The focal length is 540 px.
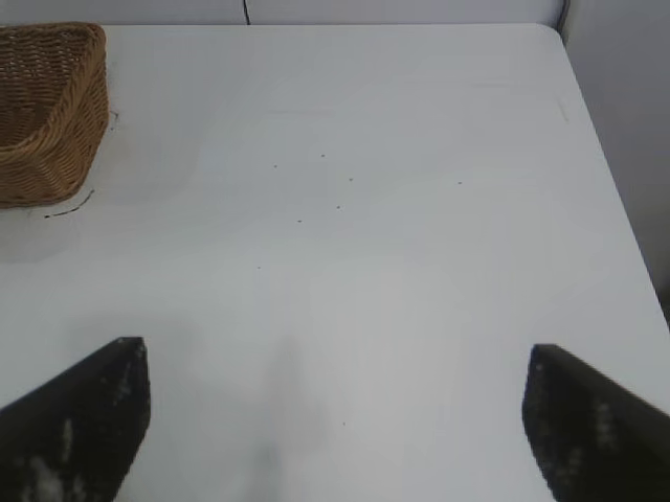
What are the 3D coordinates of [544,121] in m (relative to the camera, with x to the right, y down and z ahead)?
(0.226, -0.129, 0.591)

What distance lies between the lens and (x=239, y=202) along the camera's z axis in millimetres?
508

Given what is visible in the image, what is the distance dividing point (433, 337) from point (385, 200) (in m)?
0.15

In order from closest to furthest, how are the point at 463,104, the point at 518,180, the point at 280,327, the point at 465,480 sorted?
1. the point at 465,480
2. the point at 280,327
3. the point at 518,180
4. the point at 463,104

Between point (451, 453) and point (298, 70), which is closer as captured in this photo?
point (451, 453)

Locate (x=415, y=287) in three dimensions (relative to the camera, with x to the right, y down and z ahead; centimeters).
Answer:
(6.2, 3.9, 43.6)

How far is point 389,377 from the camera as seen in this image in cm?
38.0

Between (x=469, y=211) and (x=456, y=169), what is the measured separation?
6.0cm

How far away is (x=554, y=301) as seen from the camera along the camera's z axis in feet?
1.39

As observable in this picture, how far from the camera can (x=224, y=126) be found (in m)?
0.59

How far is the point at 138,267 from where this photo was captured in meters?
0.45

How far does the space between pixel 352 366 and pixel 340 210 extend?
0.16m

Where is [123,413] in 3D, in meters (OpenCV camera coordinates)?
(-0.043, 0.035, 0.107)

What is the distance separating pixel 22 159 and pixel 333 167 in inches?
10.63

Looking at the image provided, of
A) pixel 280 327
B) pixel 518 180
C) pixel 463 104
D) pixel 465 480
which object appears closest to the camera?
pixel 465 480

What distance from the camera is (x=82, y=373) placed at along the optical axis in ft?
0.32

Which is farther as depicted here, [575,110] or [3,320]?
[575,110]

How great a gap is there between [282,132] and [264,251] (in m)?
0.17

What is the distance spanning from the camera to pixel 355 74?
2.185 feet

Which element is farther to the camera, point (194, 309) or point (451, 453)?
point (194, 309)

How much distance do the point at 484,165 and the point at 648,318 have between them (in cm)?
20.7

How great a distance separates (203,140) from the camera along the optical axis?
574 millimetres

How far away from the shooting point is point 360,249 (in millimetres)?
466
